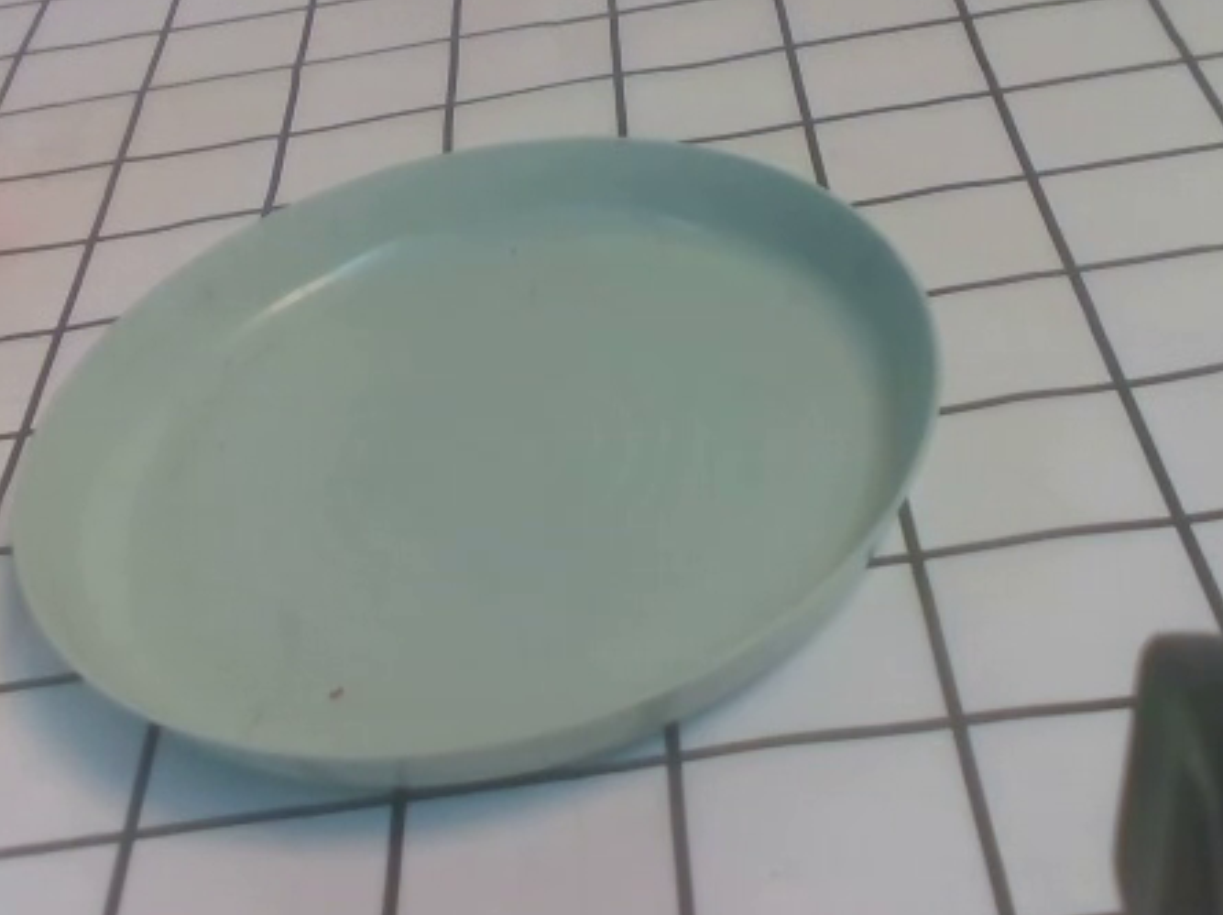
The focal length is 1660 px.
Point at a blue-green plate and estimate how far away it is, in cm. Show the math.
Location: (471, 460)
Endpoints: (19, 581), (939, 351)
Size in pixels = sqrt((939 - 19)^2 + (581 - 351)^2) = 948 px
Real size: about 19.7 cm
Distance from the camera = focal length * real size / size in pixels = 1660 * 19.7 / 948 = 34.5 cm
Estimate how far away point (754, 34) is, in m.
0.505
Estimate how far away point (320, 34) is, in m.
0.545
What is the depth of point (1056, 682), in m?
0.304
